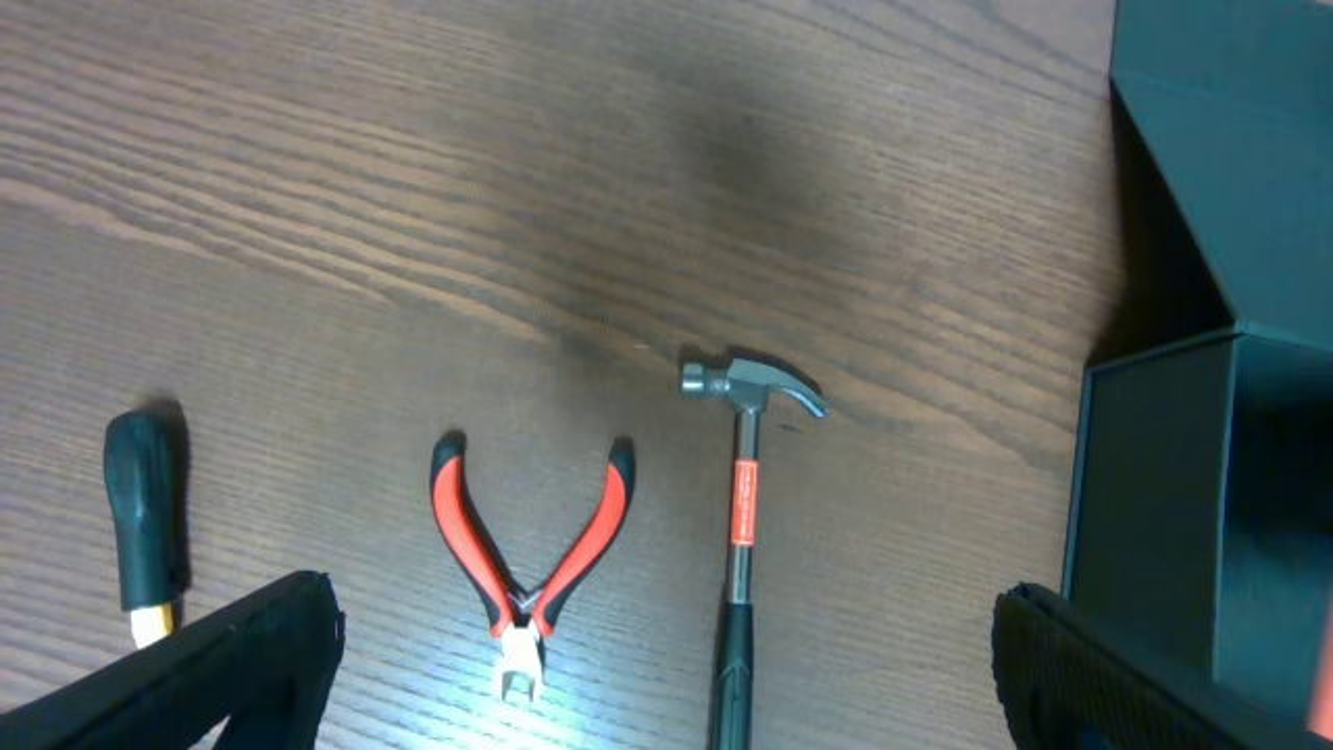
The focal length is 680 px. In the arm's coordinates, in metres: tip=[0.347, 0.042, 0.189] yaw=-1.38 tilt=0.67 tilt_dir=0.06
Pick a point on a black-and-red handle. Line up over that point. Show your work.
Black-and-red handle: pixel (609, 519)
Going straight down, the gripper lands at: (620, 551)
Gap right in the image ≈ -0.006 m
Gap up in the image ≈ 0.013 m
Image right, in the arm's axes = (cos(yaw), sin(yaw)) = (cos(-1.38), sin(-1.38)) = (0.190, -0.982)
Image up, in the arm's axes = (-sin(yaw), cos(yaw)) = (0.982, 0.190)
Move = gap right · image right + gap up · image up = -0.006 · (0.190, -0.982) + 0.013 · (0.982, 0.190) = (0.012, 0.008) m
New position = tip + move = (0.347, 0.042) + (0.012, 0.008) = (0.359, 0.050) m
Length of the move = √(0.012² + 0.008²) = 0.014 m
Lined up to begin with (within 0.02 m)? 0.014 < 0.02, so yes
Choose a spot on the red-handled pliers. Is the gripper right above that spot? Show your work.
Red-handled pliers: pixel (521, 611)
Going straight down, the gripper lands at: (620, 551)
Gap right in the image ≈ -0.040 m
Gap up in the image ≈ -0.024 m
Image right, in the arm's axes = (cos(yaw), sin(yaw)) = (cos(-1.38), sin(-1.38)) = (0.190, -0.982)
Image up, in the arm's axes = (-sin(yaw), cos(yaw)) = (0.982, 0.190)
Move = gap right · image right + gap up · image up = -0.040 · (0.190, -0.982) + (-0.024) · (0.982, 0.190) = (-0.031, 0.035) m
New position = tip + move = (0.347, 0.042) + (-0.031, 0.035) = (0.316, 0.077) m
Length of the move = √((-0.031)² + 0.035²) = 0.047 m
Lined up (within 0.02 m)? 0.047 ≥ 0.02, so no
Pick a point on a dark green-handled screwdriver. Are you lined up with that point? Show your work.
Dark green-handled screwdriver: pixel (140, 457)
Going straight down, the gripper lands at: (620, 551)
Gap right in the image ≈ -0.189 m
Gap up in the image ≈ 0.034 m
Image right, in the arm's axes = (cos(yaw), sin(yaw)) = (cos(-1.38), sin(-1.38)) = (0.190, -0.982)
Image up, in the arm's axes = (-sin(yaw), cos(yaw)) = (0.982, 0.190)
Move = gap right · image right + gap up · image up = -0.189 · (0.190, -0.982) + 0.034 · (0.982, 0.190) = (-0.003, 0.192) m
New position = tip + move = (0.347, 0.042) + (-0.003, 0.192) = (0.344, 0.234) m
Length of the move = √((-0.003)² + 0.192²) = 0.192 m
Lined up (within 0.02 m)? 0.192 ≥ 0.02, so no
